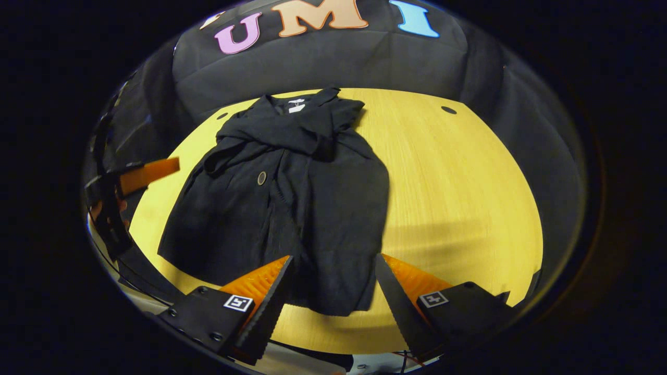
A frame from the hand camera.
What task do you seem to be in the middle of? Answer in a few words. Folding a garment
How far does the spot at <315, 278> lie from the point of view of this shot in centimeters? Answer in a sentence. The camera's distance to the spot at <315, 278> comes out to 16.6 cm.
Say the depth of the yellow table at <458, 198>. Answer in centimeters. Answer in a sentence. Looking through the camera, the yellow table at <458, 198> is about 20.2 cm away.
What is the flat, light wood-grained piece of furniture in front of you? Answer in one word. Table
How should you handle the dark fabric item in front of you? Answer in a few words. Pinch its edges and lift gently
